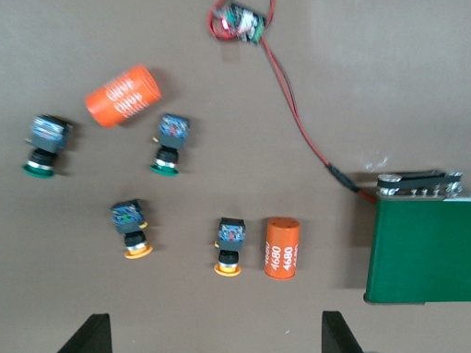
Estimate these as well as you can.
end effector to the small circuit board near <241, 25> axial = 29.3 cm.
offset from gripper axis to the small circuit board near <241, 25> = 0.9 cm right; 23.3 cm up.
